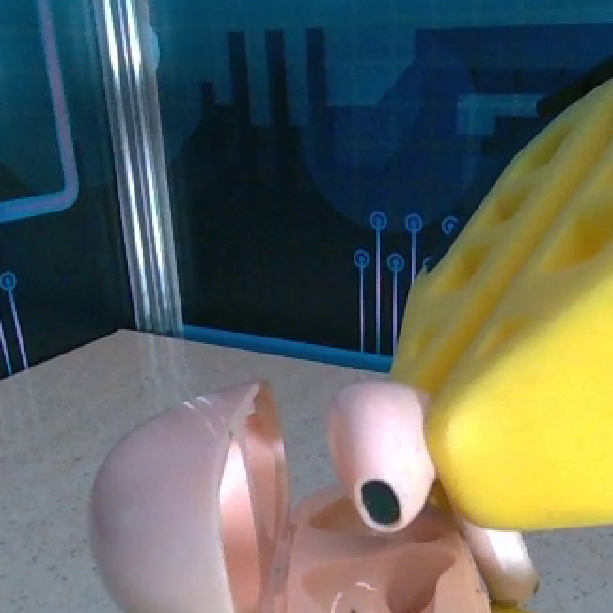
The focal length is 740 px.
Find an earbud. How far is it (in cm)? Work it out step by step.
Position in the image: (378, 416)
Edges: (374, 380), (390, 533)
Size in the image = sqrt((390 - 374)**2 + (533 - 380)**2) = 154 px
Real size ~ 1.6 cm
Distance from the camera = focal length * real size / size in the image = 740 * 1.6 / 154 = 7.7 cm
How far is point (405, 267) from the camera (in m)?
0.704
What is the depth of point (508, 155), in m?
0.624
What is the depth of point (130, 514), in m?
0.062
